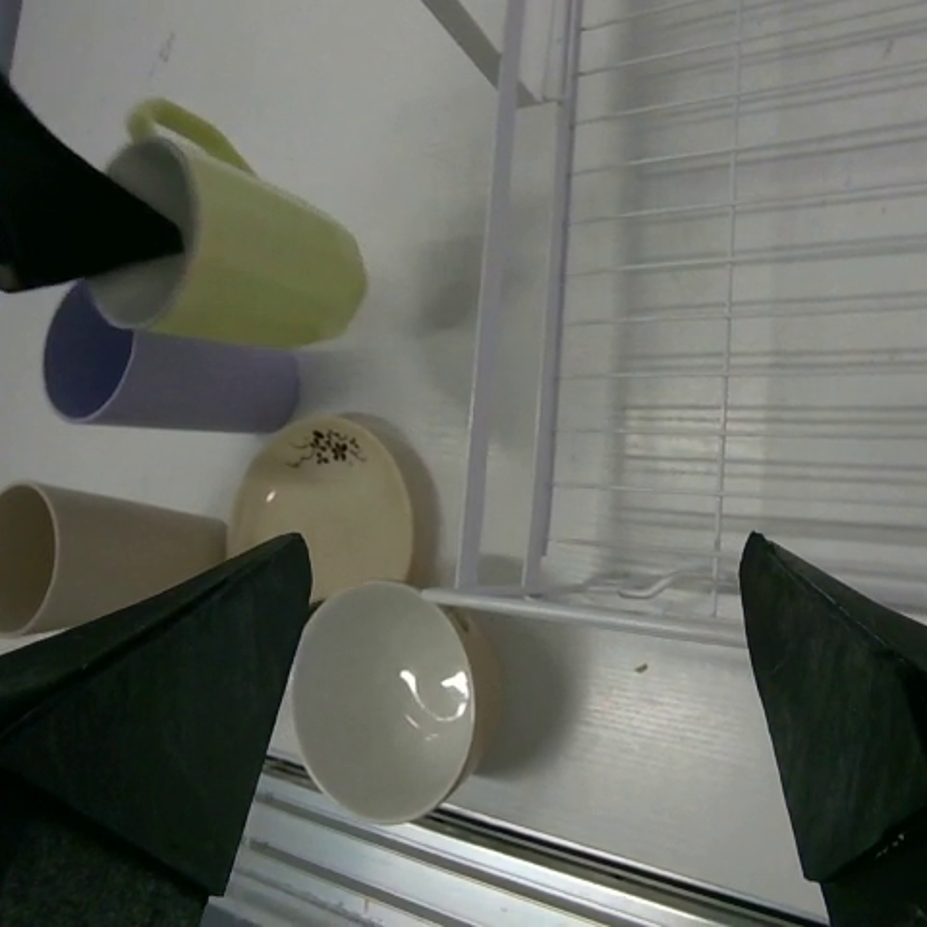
Relative to the end effector, the cream plate at <325, 481> falls on the left.
Relative to the end effector, the lavender tumbler falls on the left.
Relative to the end effector, the bowl at <393, 671> falls on the left.
Relative to the end effector, the mug at <269, 275> falls on the left.
Measured along the approach axis, the fingertips are short of the cream plate at <325, 481> by 218 mm.
The forward distance from the fingertips along the gripper's axis to the mug at <269, 275> is 192 mm.
The bowl at <393, 671> lies ahead of the gripper tips, along the gripper axis, by 105 mm.
The distance between the lens and the lavender tumbler is 401 mm.
